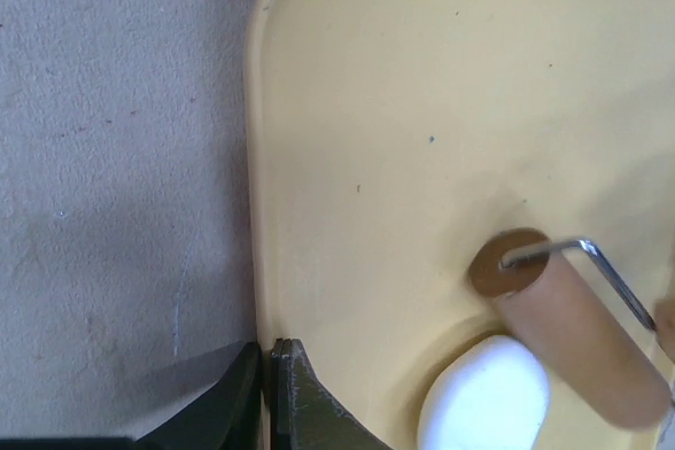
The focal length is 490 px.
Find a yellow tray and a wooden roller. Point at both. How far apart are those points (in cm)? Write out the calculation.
Yellow tray: pixel (467, 111), depth: about 15.6 cm
Wooden roller: pixel (549, 307), depth: about 16.7 cm
Offset in the image plane: about 7.0 cm
Depth offset = 16.7 - 15.6 = 1.1 cm
Total distance = sqrt(offset in the image plane^2 + depth offset^2) = sqrt(7.0^2 + 1.1^2) = 7.1 cm
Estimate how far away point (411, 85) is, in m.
0.144
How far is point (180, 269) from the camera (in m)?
0.133
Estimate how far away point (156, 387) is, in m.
0.141
